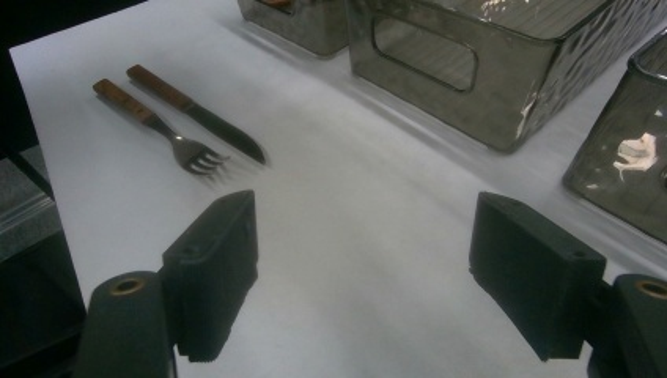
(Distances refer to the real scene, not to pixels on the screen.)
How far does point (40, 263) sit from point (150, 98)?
16.4 cm

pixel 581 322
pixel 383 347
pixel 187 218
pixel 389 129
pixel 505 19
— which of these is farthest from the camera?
pixel 505 19

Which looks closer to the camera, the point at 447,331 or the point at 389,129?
the point at 447,331

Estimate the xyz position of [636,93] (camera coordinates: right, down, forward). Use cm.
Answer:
(12.5, -3.9, 14.0)

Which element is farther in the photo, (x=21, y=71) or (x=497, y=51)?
(x=21, y=71)

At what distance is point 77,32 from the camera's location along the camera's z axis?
0.41m

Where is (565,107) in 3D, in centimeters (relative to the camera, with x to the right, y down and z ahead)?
(16.0, -5.6, 23.4)

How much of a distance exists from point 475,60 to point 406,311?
13.9 centimetres

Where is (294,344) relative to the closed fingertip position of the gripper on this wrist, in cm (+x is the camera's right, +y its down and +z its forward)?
(-2.7, 6.6, 4.8)

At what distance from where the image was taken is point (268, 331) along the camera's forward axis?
0.541 ft

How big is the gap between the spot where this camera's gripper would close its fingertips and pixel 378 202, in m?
0.09

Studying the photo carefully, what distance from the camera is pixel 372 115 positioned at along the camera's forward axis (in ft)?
0.84

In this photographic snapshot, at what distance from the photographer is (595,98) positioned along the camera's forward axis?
237 mm

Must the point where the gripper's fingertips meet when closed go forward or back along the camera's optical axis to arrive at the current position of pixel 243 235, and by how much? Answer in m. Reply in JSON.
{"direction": "back", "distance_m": 0.026}

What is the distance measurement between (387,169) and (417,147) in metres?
0.03

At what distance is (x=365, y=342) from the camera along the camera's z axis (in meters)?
0.16

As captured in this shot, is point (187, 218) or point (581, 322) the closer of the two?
point (581, 322)

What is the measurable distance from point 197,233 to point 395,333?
11.6 cm

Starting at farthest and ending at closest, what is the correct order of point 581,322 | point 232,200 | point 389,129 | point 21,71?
point 21,71
point 389,129
point 232,200
point 581,322

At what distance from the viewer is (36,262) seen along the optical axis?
284 mm

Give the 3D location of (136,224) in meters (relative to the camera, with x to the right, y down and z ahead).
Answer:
(-0.125, 0.023, 0.216)

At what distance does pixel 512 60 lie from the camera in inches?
6.78

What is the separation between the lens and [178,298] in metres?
0.07

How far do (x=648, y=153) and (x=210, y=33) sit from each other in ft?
1.26

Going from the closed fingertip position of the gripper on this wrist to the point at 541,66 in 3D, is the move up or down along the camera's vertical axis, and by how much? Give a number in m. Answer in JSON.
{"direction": "up", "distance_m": 0.066}

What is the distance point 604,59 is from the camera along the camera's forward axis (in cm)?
22.7
